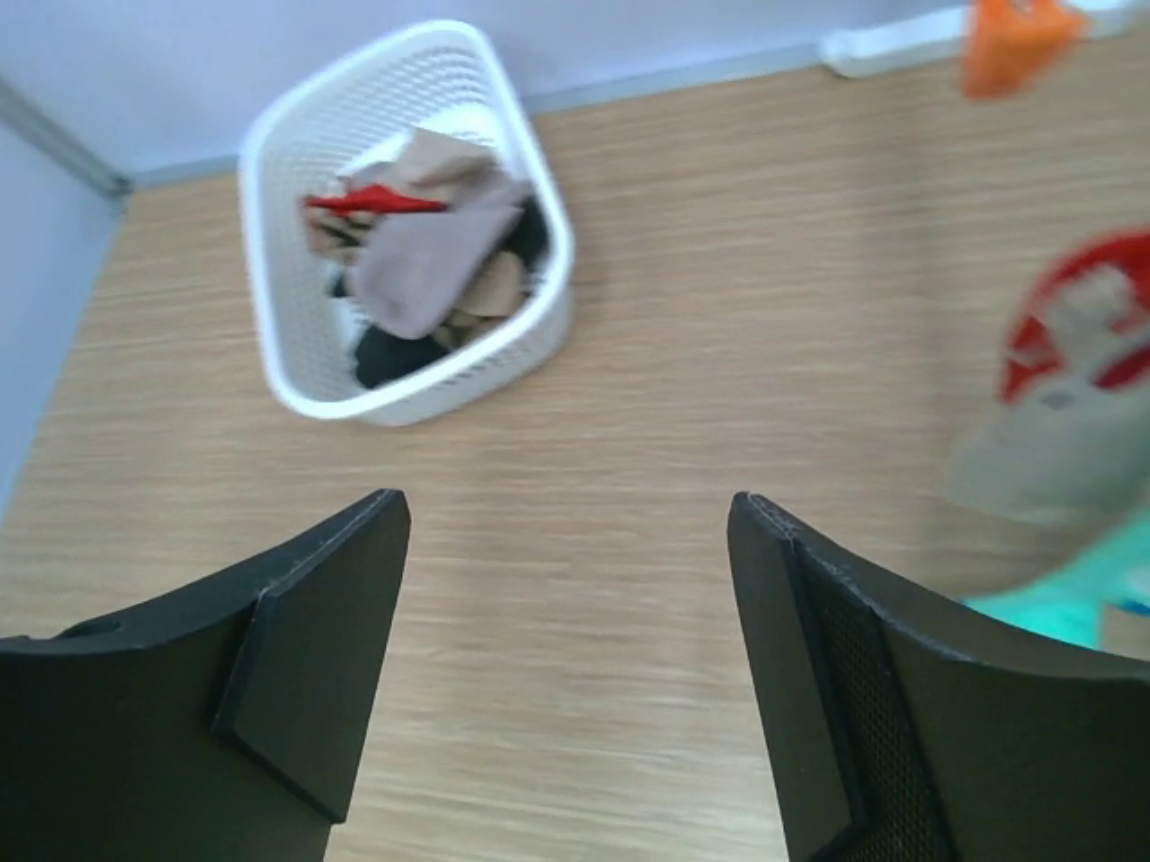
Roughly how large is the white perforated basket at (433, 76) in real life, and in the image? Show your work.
True size: about 24.6 cm
Edge pixels: (252, 293), (549, 169)
Size in the image = sqrt((549 - 252)^2 + (293 - 169)^2) = 322 px
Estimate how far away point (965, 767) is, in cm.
6.1
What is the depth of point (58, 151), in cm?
78.1
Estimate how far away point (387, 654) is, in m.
0.49
